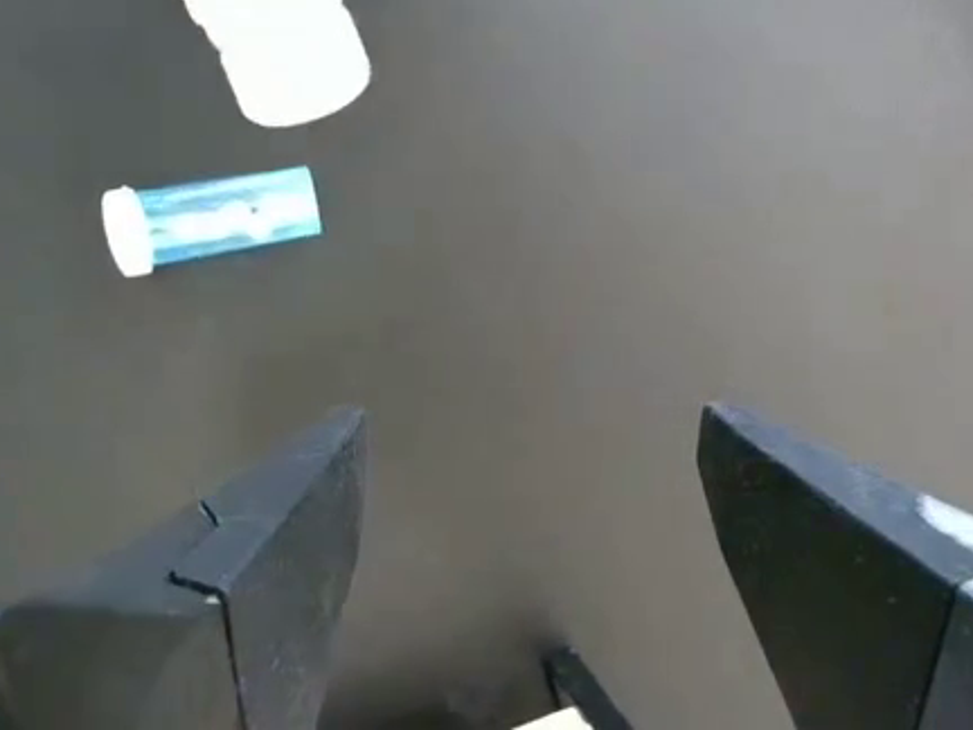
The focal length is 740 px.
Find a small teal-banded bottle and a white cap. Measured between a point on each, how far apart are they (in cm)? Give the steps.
Small teal-banded bottle: pixel (188, 221), depth ≈ 22.7 cm
White cap: pixel (122, 212), depth ≈ 22.3 cm
Offset in the image plane ≈ 1.9 cm
Depth offset = 22.7 − 22.3 = 0.4 cm
Distance = √(offset in the image plane² + depth offset²) = √(1.9² + 0.4²) = 1.9 cm
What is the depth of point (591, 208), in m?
0.267
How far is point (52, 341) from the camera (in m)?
0.235
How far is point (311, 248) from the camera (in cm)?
25.0
